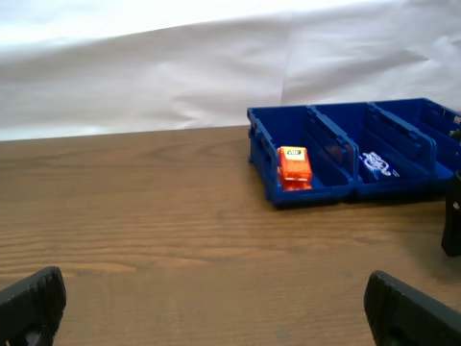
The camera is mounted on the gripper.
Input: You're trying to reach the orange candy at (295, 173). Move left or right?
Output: right
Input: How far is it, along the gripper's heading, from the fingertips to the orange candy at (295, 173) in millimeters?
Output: 295 millimetres
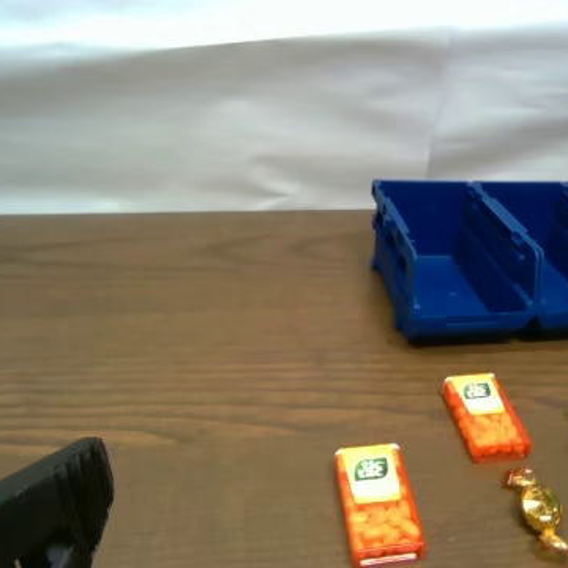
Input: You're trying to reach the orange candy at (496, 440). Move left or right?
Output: right
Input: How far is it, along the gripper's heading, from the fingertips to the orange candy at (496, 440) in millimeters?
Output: 174 millimetres
